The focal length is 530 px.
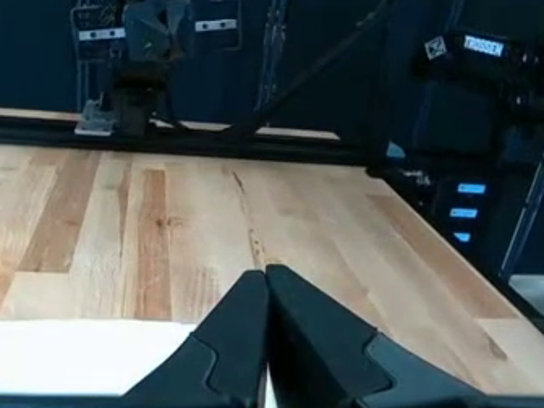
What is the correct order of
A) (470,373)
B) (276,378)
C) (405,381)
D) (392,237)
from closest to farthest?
(405,381) → (276,378) → (470,373) → (392,237)

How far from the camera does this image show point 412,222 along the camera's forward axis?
0.651 meters

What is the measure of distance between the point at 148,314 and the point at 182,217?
0.593 feet

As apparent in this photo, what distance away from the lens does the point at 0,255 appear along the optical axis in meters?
0.450

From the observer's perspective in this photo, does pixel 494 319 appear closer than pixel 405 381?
No

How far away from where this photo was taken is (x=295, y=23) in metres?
1.413

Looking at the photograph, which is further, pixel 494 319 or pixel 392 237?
pixel 392 237

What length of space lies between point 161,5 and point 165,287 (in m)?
0.300

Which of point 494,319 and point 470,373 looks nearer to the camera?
point 470,373

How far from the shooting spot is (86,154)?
27.65 inches

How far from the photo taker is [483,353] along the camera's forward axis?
1.417 ft

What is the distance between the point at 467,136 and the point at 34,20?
3.406 ft

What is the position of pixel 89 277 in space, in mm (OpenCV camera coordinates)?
(-158, 64, 441)

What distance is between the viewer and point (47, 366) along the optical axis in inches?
10.47

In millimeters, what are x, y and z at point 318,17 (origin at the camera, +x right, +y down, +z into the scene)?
(120, -502, 1417)

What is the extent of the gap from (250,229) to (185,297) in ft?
0.497

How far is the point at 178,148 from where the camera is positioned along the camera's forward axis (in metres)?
0.755

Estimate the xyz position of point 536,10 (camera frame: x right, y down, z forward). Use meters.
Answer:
(0.756, -0.557, 1.565)

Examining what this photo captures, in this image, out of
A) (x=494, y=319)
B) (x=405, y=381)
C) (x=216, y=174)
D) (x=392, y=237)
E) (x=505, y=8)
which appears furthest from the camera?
(x=505, y=8)

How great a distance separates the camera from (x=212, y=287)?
18.04 inches

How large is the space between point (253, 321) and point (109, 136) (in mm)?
704

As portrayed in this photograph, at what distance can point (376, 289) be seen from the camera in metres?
0.498

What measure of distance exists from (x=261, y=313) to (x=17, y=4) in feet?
4.606
